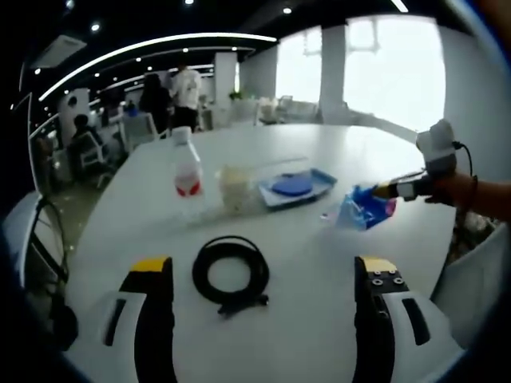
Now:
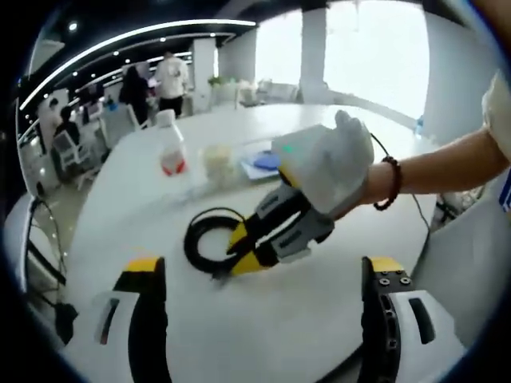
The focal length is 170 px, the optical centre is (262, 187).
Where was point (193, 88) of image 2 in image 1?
[213, 102]
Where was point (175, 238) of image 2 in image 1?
[184, 263]
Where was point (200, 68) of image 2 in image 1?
[221, 81]
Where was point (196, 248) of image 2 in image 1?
[205, 276]
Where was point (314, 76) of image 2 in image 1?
[334, 95]
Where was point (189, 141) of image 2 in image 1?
[206, 159]
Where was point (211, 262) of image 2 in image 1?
[221, 293]
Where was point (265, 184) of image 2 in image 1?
[283, 211]
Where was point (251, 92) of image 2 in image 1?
[271, 109]
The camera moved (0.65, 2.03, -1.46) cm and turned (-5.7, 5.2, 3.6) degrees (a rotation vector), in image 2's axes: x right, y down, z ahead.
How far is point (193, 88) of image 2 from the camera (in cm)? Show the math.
In image 1: (213, 102)
Lens distortion: too large to triangulate
Depth by eye: about 446.5 cm
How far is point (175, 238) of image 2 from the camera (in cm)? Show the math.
In image 1: (184, 263)
Lens distortion: too large to triangulate
Depth by eye: about 23.9 cm
